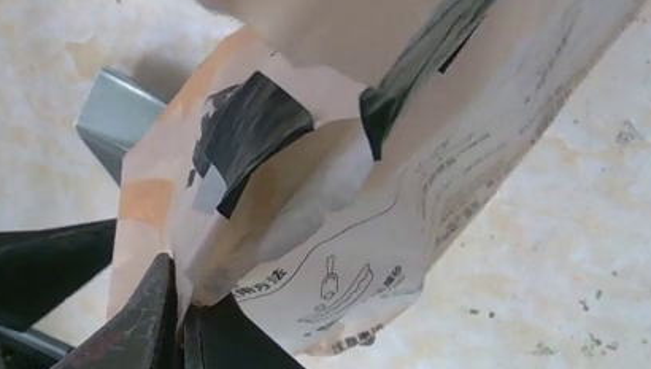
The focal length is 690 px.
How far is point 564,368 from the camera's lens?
0.41 m

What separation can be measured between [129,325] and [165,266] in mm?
30

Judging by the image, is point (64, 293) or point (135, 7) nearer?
point (64, 293)

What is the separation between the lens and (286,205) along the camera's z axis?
11.4 centimetres

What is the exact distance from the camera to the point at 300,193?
114mm

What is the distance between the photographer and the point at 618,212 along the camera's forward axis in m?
0.37

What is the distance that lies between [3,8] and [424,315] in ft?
1.17

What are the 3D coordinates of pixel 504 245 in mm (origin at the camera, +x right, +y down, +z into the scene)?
(95, 33, 396)

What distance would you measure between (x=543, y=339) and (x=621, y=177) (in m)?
0.10

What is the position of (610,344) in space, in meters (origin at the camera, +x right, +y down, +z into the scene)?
(0.147, 0.084, 0.393)

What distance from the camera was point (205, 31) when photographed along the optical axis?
0.42 metres

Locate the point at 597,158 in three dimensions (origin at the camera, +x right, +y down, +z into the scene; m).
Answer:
(0.132, -0.013, 0.367)

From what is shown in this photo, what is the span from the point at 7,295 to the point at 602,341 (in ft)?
1.00

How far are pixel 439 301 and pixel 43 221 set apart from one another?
30.4cm

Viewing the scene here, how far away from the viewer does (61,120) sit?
1.568 feet

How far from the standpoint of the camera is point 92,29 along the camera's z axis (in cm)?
44.5

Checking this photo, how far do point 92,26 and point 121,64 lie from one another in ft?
0.11

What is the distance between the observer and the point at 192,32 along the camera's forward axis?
42.0 centimetres

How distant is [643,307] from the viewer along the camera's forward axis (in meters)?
0.38
